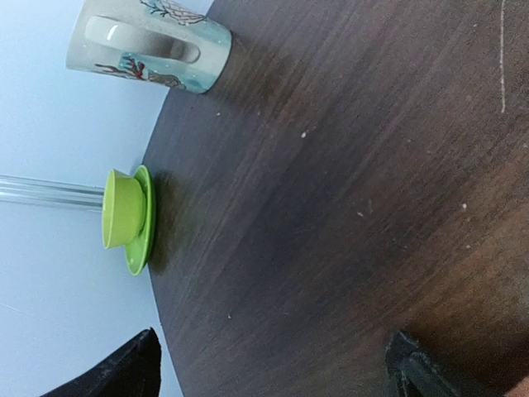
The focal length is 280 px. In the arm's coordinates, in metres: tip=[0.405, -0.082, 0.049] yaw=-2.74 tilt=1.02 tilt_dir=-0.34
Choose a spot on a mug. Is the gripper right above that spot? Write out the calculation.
Mug: pixel (147, 40)
Spot straight below the gripper: (337, 332)
Offset right in the image ~ -0.069 m
Offset up in the image ~ 0.166 m
Image right, in the arm's axes = (cos(yaw), sin(yaw)) = (cos(-2.74), sin(-2.74)) = (-0.920, -0.391)
Image up, in the arm's axes = (-sin(yaw), cos(yaw)) = (0.391, -0.920)
Move = offset right * image right + offset up * image up = -0.069 * (-0.920, -0.391) + 0.166 * (0.391, -0.920) = (0.128, -0.126) m
Target = tip + move = (0.405, -0.082) + (0.128, -0.126) = (0.533, -0.208) m
Distance to move = sqrt(0.128**2 + (-0.126)**2) = 0.180 m
Lined up (within 0.02 m)? 0.180 >= 0.02, so no
